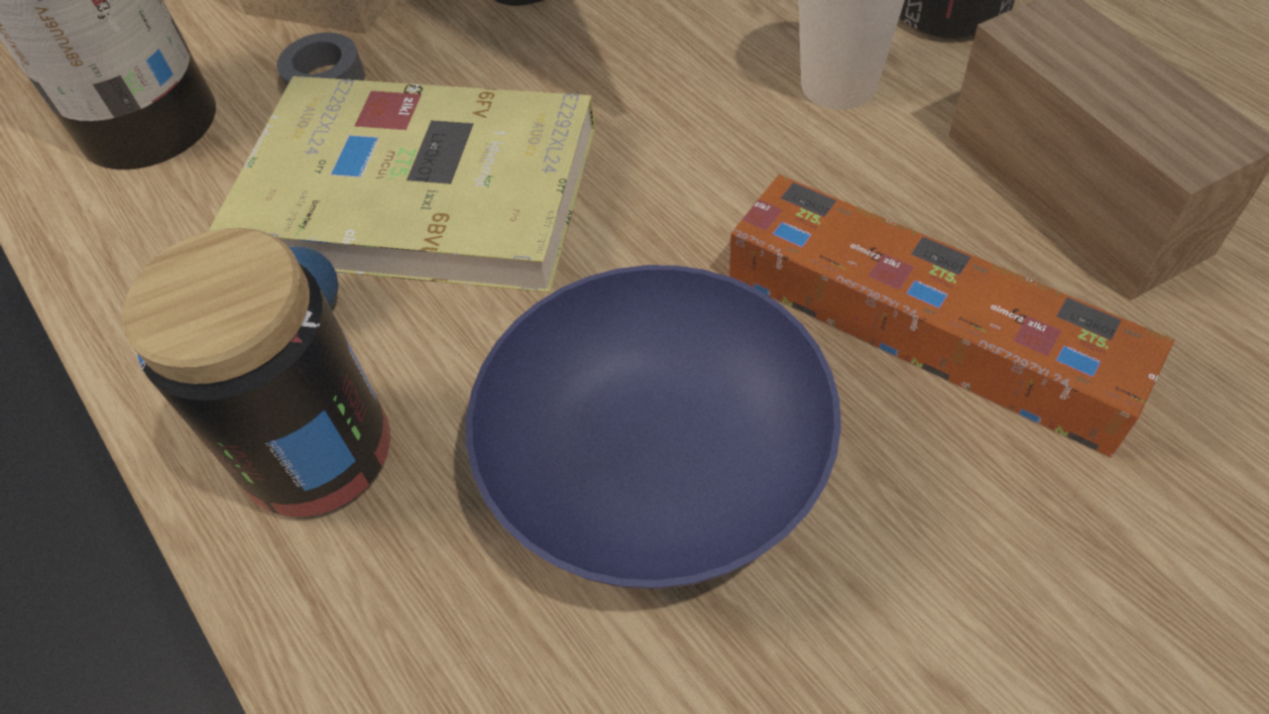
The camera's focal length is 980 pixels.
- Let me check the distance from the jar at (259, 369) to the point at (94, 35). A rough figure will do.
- About 29 centimeters.
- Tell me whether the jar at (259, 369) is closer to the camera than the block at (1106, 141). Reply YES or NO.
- YES
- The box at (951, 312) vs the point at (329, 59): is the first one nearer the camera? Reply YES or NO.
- YES
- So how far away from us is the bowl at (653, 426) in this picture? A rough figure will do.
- The bowl at (653, 426) sits about 47 centimeters away.
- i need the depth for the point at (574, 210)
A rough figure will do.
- It's 56 centimeters away.
